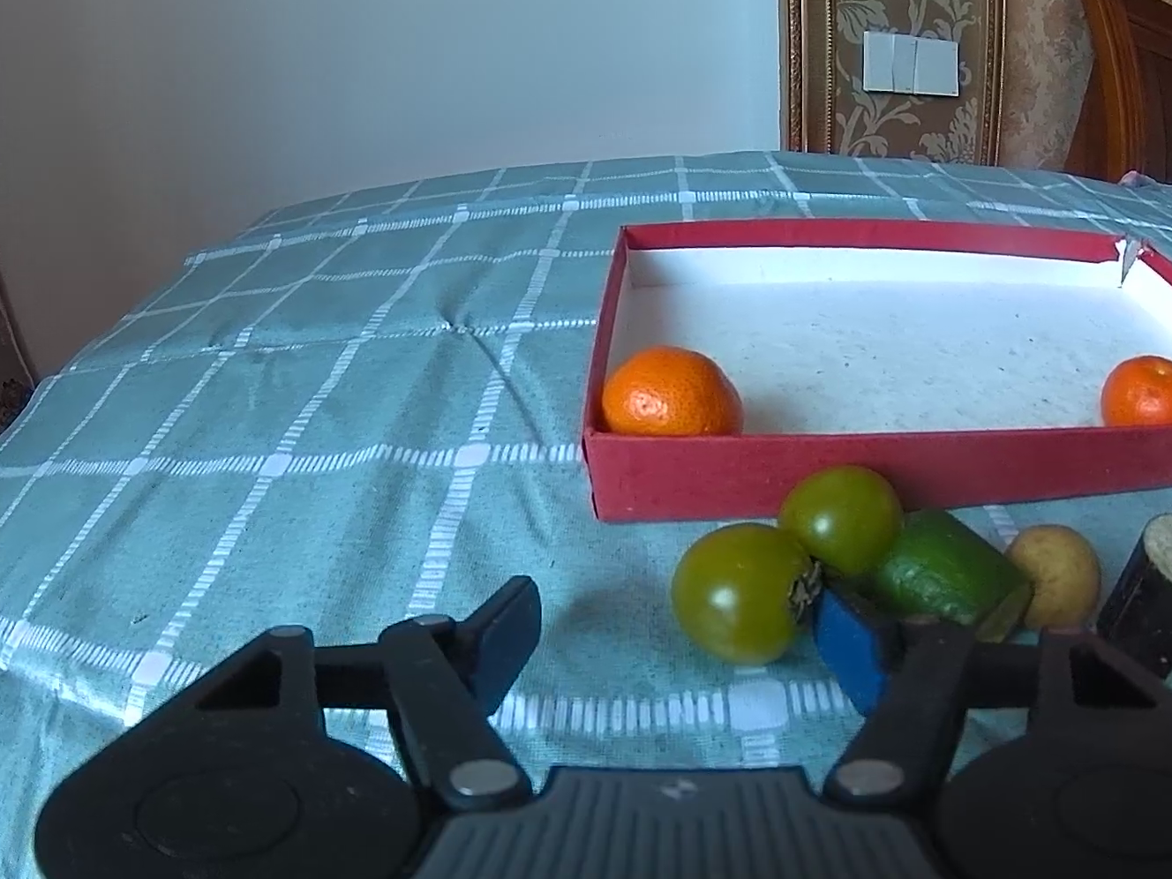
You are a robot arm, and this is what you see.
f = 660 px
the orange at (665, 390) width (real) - 39 millimeters.
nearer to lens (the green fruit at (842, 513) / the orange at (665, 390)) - The green fruit.
